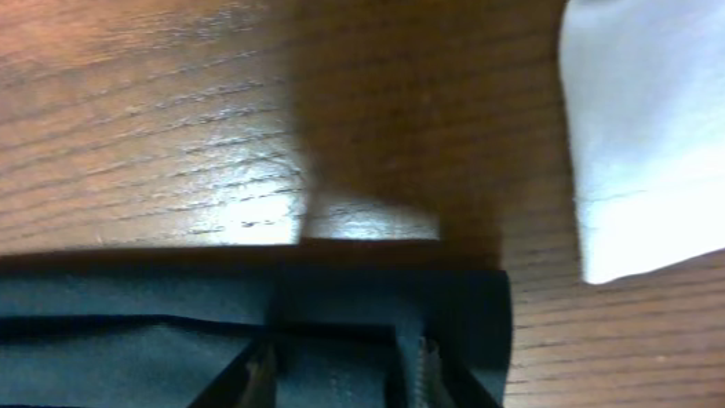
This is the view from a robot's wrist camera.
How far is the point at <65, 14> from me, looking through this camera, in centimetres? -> 8.3
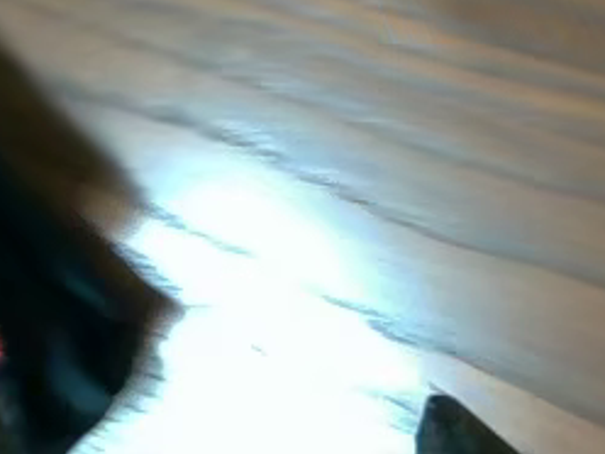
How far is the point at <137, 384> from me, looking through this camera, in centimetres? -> 20.6
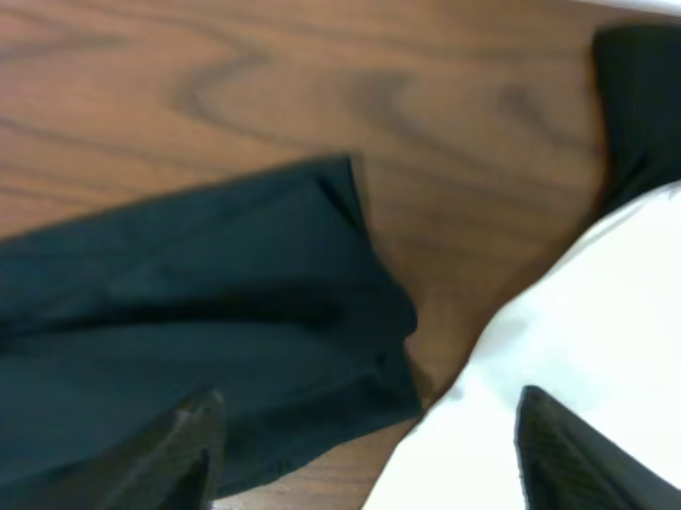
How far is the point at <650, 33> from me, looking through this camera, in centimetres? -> 23.4
